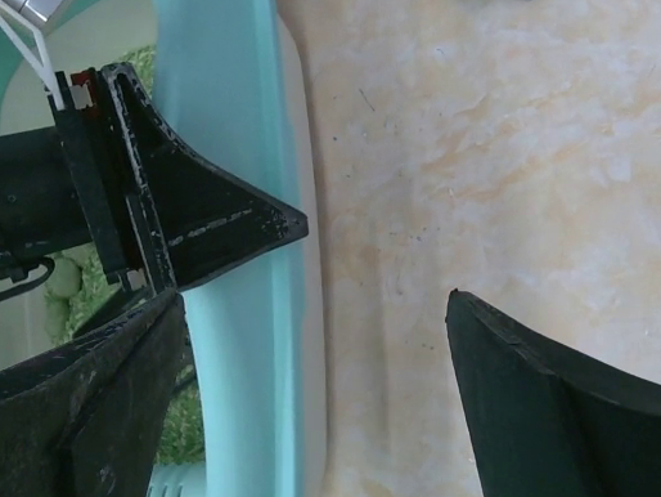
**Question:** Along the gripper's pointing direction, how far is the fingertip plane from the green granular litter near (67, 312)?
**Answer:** about 16.1 cm

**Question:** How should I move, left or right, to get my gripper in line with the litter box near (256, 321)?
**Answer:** left

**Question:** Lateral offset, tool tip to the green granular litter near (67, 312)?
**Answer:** 24.1 cm left

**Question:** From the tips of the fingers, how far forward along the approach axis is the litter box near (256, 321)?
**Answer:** about 6.0 cm

